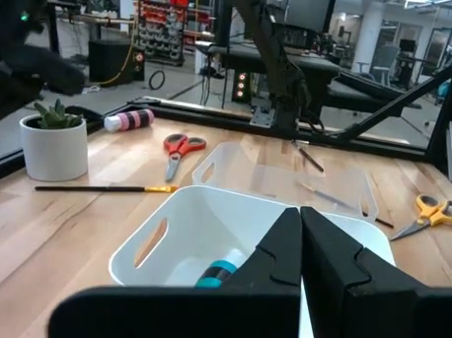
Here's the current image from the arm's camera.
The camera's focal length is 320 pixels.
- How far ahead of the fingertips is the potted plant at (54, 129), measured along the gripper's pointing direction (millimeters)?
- about 300 mm
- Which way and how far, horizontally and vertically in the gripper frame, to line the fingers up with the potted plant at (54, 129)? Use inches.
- 11.4 in left, 1.6 in down
